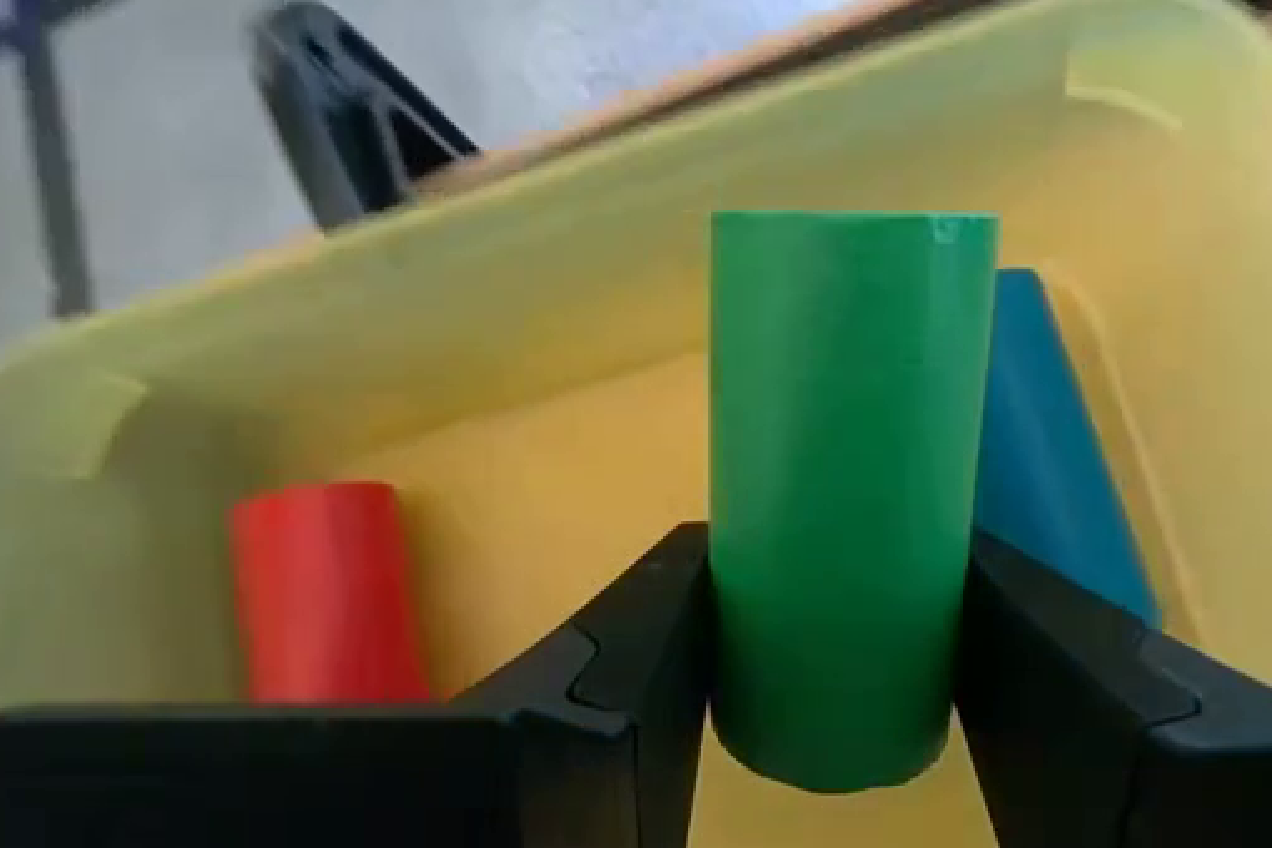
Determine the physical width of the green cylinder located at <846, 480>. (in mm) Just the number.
27

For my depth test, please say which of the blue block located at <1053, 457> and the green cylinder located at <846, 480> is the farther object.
blue block

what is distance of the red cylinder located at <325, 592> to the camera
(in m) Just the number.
0.149

